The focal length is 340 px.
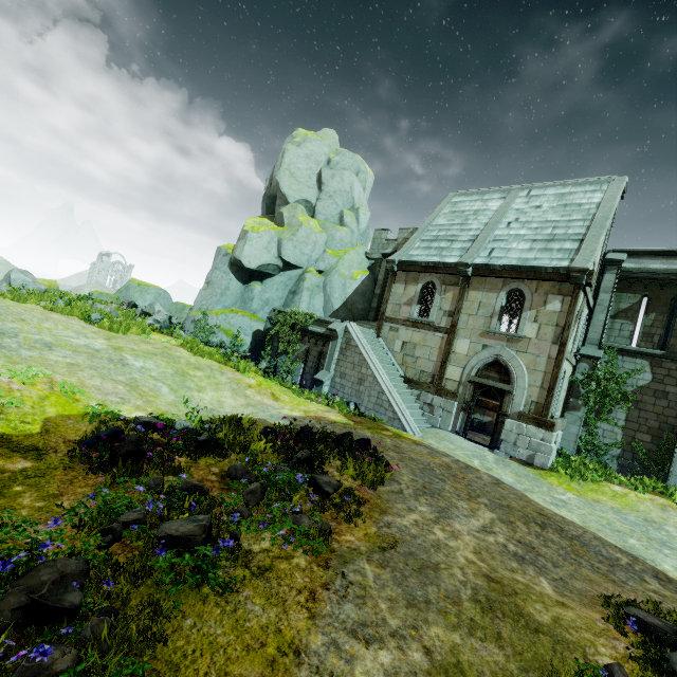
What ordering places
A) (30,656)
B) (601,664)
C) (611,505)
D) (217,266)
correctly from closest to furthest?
(30,656) → (601,664) → (611,505) → (217,266)

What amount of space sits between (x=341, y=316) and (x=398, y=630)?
18.7m

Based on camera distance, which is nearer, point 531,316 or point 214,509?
point 214,509

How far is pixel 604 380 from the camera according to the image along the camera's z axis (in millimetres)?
15367

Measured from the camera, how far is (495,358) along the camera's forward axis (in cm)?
1411

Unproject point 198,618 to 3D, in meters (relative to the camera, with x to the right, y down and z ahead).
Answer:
(-1.33, 2.65, 3.21)

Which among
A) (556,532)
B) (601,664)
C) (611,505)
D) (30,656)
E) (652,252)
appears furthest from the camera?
(652,252)

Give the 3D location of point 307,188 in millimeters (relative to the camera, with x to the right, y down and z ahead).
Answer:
(-2355, -11297, 25547)

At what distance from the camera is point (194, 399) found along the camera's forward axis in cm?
1053

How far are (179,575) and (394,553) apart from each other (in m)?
3.02

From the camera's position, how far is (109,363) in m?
9.78

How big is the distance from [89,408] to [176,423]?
5.72ft

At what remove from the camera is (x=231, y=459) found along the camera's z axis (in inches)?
269

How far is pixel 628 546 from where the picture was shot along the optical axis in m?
7.69

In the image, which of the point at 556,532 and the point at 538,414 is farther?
the point at 538,414

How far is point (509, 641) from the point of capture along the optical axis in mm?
3914

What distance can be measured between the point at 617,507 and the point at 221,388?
13181mm

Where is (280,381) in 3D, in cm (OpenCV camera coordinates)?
(-260, 193, 1526)

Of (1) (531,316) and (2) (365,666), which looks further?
(1) (531,316)

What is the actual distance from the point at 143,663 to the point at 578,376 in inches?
710

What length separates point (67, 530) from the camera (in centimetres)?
388

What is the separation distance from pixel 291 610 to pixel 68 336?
420 inches

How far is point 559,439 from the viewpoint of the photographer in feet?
42.7
